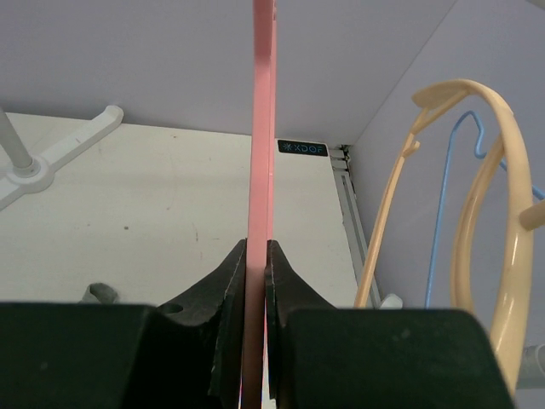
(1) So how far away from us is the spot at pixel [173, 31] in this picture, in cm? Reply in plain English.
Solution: The range from the camera to the spot at pixel [173, 31] is 49.8 centimetres.
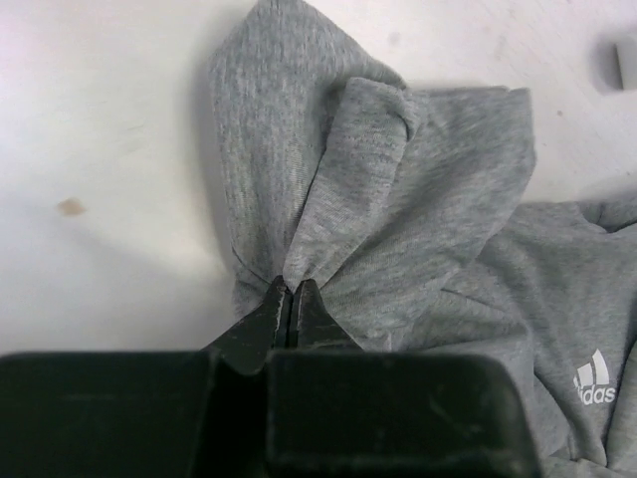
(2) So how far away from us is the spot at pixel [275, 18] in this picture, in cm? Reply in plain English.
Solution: The range from the camera to the spot at pixel [275, 18] is 15.1 centimetres.
